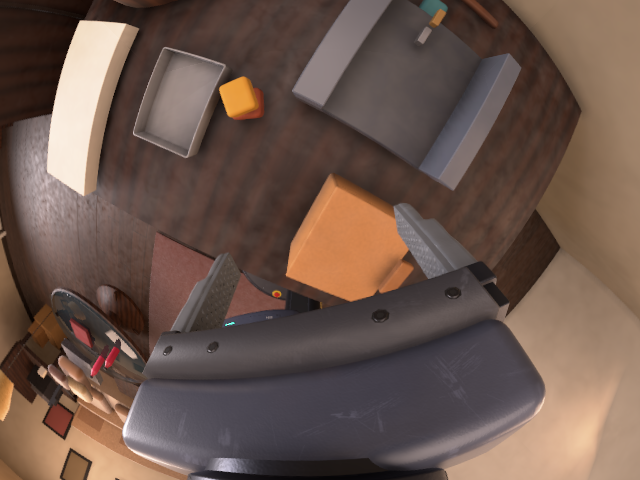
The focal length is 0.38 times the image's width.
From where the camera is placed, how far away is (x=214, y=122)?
327 millimetres

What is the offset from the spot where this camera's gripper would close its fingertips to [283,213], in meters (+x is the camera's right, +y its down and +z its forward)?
(-0.056, -0.046, 0.248)

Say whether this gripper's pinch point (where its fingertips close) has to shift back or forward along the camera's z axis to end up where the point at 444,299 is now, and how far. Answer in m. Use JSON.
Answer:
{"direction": "back", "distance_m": 0.100}

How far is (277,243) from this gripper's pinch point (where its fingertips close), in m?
0.283

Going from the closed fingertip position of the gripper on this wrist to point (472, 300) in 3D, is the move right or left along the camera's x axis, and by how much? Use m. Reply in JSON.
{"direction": "right", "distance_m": 0.044}

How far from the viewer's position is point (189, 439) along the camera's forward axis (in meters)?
0.037

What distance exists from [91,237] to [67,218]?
1.147ft

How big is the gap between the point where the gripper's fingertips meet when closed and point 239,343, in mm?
98

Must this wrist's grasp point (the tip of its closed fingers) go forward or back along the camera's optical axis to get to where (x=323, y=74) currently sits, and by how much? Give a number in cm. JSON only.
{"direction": "forward", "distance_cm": 6.6}

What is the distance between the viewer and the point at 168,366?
6.0 cm

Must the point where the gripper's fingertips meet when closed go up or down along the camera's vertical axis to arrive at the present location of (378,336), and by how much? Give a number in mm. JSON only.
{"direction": "down", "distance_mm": 21}

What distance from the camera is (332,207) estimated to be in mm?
302

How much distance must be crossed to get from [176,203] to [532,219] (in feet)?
7.152

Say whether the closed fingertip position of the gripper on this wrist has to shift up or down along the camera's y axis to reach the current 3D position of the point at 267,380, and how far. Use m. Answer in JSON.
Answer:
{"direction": "down", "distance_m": 0.032}

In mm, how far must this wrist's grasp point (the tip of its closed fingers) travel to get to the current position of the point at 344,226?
164

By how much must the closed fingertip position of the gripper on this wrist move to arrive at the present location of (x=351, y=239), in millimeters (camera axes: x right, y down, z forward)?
(47, -2, 168)

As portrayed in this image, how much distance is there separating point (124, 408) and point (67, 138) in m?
3.263

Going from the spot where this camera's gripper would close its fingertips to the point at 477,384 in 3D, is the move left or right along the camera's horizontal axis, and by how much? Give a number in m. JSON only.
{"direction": "right", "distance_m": 0.035}

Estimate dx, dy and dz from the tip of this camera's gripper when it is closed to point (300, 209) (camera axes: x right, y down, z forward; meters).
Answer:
(-0.027, -0.052, 0.246)

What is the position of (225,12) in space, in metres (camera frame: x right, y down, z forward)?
(-0.147, -0.354, 0.239)
